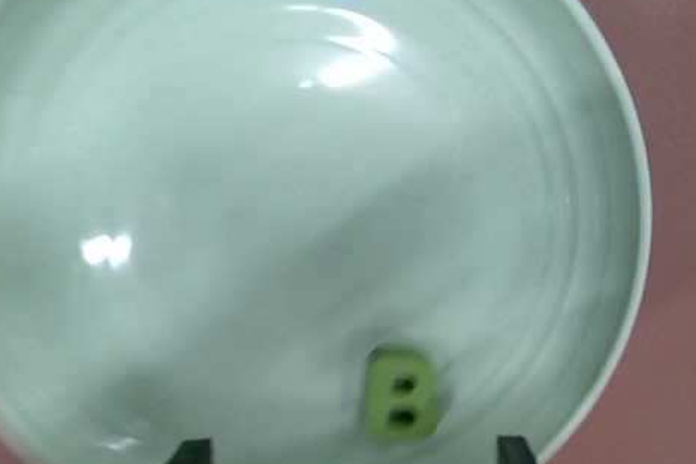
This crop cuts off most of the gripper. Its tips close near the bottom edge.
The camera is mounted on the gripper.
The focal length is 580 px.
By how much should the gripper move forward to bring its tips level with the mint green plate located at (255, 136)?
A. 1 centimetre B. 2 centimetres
B
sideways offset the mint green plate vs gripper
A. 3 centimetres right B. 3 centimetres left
B
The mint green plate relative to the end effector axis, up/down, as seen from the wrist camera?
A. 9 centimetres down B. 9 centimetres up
B
